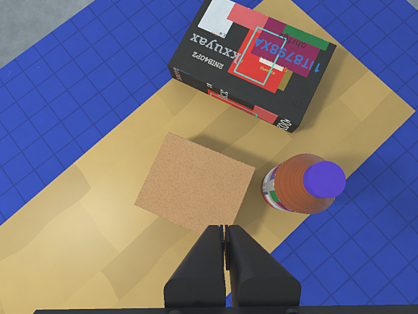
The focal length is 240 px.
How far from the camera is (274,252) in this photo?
32.6 centimetres

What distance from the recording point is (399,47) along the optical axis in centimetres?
36.9

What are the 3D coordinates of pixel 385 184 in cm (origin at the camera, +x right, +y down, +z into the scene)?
(24.8, 3.8, 33.4)

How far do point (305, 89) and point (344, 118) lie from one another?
82mm

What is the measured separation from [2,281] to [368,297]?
1.627ft

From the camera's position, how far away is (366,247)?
321mm

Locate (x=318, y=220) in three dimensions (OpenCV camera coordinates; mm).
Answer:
(151, 89, 331)

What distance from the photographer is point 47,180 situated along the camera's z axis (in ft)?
1.188

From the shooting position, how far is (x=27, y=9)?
3.922 feet

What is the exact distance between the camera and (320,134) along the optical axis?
0.349 metres

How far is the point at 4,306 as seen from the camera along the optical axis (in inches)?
13.03

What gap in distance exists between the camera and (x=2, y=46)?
3.827 ft

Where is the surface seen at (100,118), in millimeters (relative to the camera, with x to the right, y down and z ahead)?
(-165, -59, 375)

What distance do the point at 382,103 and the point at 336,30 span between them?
135mm

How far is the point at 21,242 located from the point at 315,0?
57.3 cm

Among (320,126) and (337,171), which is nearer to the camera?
(337,171)

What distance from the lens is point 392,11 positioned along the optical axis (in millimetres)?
380

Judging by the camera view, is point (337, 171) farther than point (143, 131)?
No

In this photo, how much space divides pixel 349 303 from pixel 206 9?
1.470 feet

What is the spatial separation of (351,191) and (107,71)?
16.03 inches
